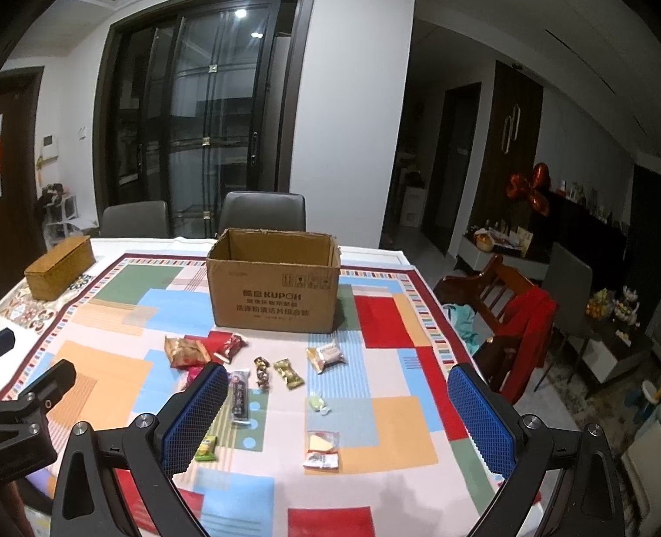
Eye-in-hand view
Comparing the surface at (522, 99) and the yellow wafer at (322, 448), the smaller distance from the camera belongs to the yellow wafer at (322, 448).
The distance from the camera to the small green-yellow packet at (206, 448) is 10.1 inches.
The gold packet at (185, 351) is at a depth of 14.9 inches.
